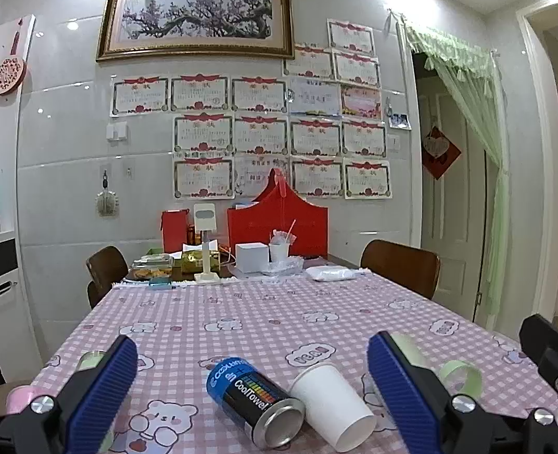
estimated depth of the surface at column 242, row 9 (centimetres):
135.0
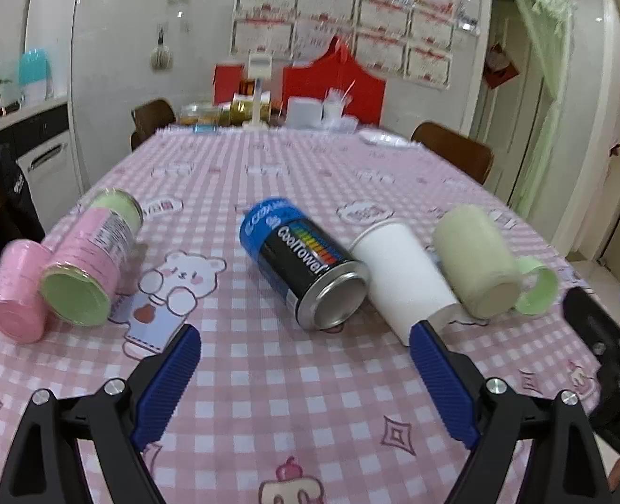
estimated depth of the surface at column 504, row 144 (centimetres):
181.3
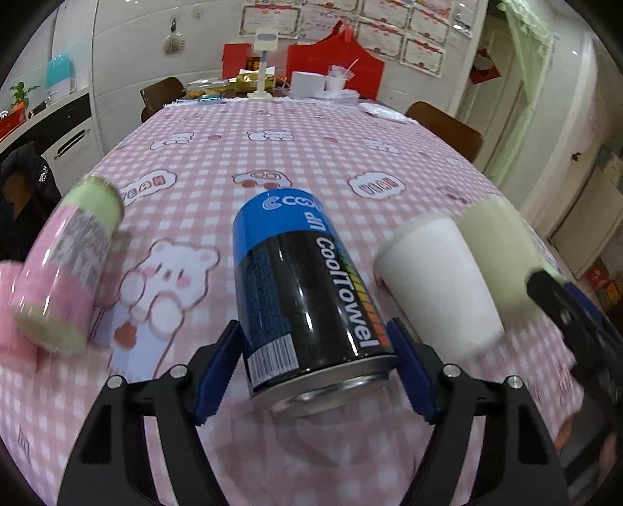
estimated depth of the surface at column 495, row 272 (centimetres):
15.9
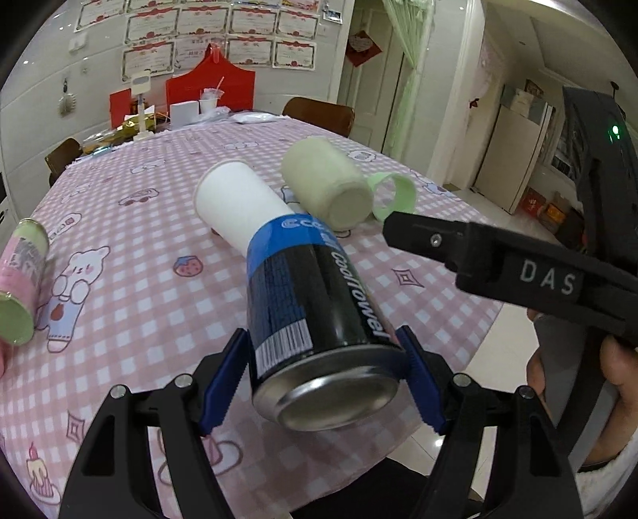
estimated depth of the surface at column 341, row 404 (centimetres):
8.4
